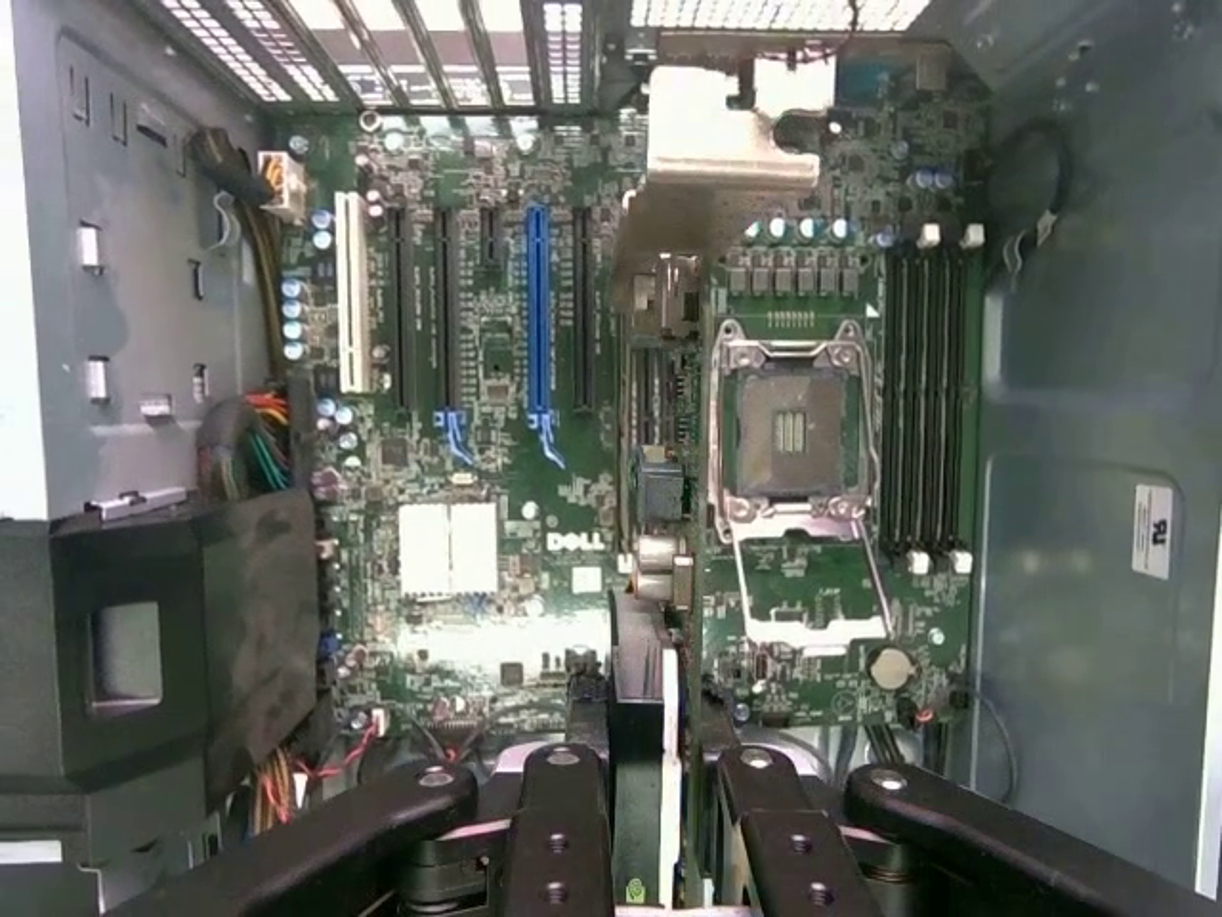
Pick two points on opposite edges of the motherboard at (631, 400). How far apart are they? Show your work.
Actual span ≈ 30.3 cm
Endpoints: (317, 416), (973, 384)
Apparent span = √((973 - 317)² + (416 - 384)²) = 657 px
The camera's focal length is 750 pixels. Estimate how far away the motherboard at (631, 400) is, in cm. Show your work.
Distance = focal length × actual span / apparent span = 750 × 30.3 / 657 = 34.6 cm
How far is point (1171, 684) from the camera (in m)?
0.232
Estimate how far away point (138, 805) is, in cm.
22.1
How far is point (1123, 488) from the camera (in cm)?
26.0
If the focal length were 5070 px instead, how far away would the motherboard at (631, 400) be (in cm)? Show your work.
Distance = focal length × actual span / apparent span = 5070 × 30.3 / 657 = 233.8 cm
